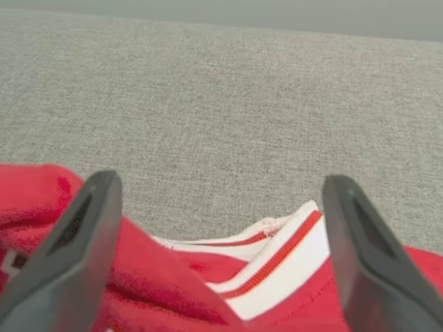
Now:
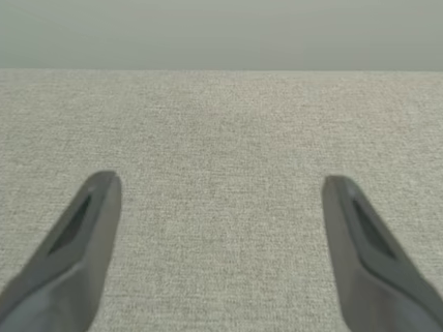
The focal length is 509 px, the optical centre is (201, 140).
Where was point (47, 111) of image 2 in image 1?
[88, 59]
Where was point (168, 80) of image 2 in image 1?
[221, 35]
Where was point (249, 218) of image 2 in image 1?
[308, 200]
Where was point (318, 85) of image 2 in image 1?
[389, 54]
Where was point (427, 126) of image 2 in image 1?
out of view
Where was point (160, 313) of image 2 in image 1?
hidden
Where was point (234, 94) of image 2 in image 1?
[294, 57]
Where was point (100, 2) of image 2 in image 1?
out of view
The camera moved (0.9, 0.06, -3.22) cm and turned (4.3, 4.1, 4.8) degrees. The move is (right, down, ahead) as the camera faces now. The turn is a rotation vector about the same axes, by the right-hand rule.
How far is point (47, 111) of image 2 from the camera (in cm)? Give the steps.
Match in image 1: (88, 59)
Lens distortion: small
Corrected for the turn = (88, 59) rotated by (-4.3, -4.1, -4.8) degrees = (45, 108)
Parallax in y = 108 − 111 = -3 px, too small to triangulate
Estimated depth ≈ 34.3 cm
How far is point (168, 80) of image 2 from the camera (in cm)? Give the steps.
Match in image 1: (221, 35)
Lens distortion: small
Corrected for the turn = (221, 35) rotated by (-4.3, -4.1, -4.8) degrees = (177, 74)
Parallax in x = 177 − 168 = 9 px, too small to triangulate
Estimated depth ≈ 40.2 cm
